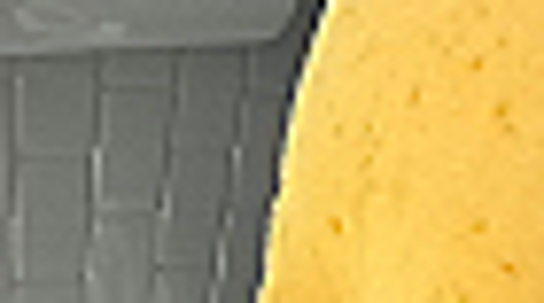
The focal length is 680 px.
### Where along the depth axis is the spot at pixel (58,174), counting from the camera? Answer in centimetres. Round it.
80 cm

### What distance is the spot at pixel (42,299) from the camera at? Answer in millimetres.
851 mm

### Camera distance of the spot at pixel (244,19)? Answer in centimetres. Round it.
62 cm

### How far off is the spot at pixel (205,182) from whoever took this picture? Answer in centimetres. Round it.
86 cm

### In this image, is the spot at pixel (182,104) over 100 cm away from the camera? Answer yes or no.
No

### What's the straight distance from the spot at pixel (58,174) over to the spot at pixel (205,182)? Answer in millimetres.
165 mm

